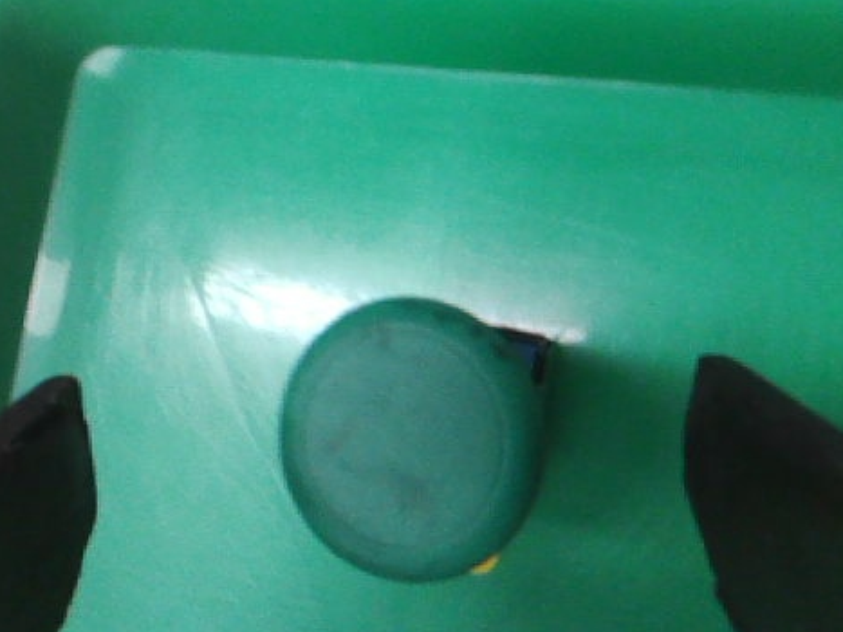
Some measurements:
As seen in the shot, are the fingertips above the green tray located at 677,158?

no

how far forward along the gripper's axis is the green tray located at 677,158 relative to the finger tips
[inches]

3.2

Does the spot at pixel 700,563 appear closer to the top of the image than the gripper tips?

no

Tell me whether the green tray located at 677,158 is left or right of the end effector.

right

